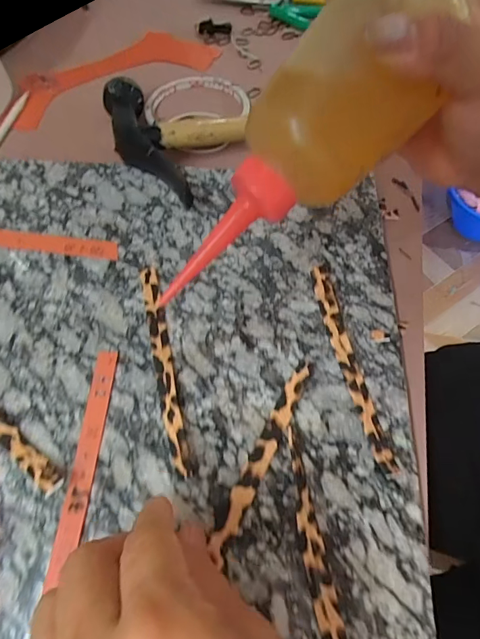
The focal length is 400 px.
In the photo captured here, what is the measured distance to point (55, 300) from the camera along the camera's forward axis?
0.851 ft

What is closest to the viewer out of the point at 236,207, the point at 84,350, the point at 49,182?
the point at 236,207

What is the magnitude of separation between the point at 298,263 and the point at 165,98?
225 mm

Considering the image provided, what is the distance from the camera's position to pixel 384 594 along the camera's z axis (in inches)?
7.34

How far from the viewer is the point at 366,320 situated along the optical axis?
25.1 centimetres

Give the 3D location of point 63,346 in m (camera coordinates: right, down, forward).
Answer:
(-0.107, 0.016, 0.244)

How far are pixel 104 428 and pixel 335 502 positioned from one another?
12.8cm

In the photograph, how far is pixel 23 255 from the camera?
0.274 metres

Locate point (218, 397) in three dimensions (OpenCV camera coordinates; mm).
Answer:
(-12, 45, 230)

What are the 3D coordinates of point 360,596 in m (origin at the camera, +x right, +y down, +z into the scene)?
(0.056, 0.128, 0.186)

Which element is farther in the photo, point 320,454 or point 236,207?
point 320,454

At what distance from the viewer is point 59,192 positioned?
302mm

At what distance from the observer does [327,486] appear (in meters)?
0.208

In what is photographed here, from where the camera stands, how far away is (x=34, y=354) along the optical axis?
0.242 meters

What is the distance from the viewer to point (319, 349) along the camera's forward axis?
243 mm

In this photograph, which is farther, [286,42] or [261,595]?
[286,42]

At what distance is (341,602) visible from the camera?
0.606 feet

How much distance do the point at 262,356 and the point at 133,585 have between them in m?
0.141

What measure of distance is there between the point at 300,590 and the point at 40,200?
0.976 feet

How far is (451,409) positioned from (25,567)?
0.336 meters

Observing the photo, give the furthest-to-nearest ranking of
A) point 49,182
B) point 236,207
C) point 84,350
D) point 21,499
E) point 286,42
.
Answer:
point 286,42
point 49,182
point 84,350
point 21,499
point 236,207

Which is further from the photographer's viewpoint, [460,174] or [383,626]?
[460,174]

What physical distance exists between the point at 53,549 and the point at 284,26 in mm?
496
